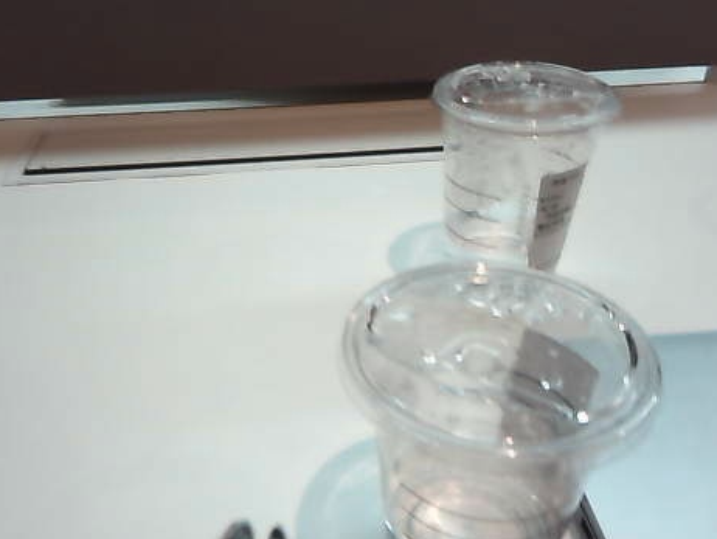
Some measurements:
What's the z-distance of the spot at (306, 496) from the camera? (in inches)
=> Somewhere near 12.0in.
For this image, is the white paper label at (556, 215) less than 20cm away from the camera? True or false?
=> False.
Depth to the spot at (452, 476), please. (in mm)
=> Depth: 208mm.
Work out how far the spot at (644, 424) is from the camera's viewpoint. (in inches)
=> Looks like 12.2in.
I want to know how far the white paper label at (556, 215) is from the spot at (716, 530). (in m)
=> ~0.172m
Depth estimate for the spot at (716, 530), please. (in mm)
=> Around 267mm.
